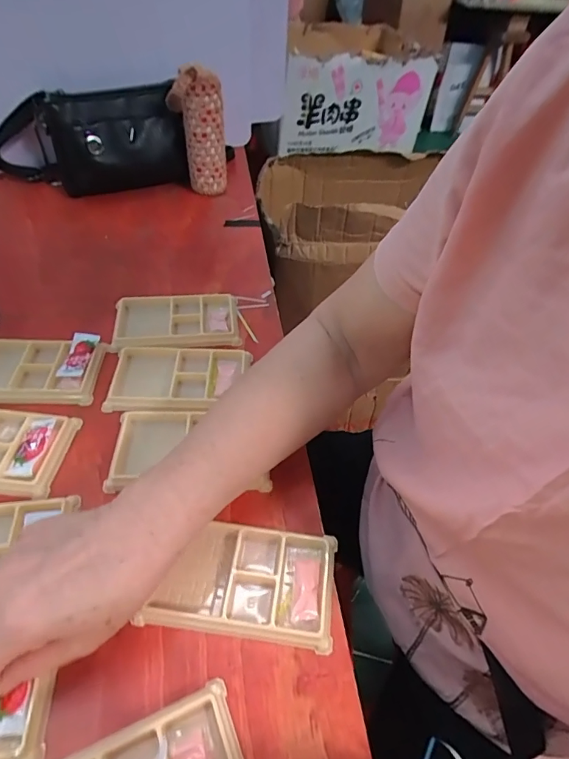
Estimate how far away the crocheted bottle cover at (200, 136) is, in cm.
65.3
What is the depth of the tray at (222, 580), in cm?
33.2
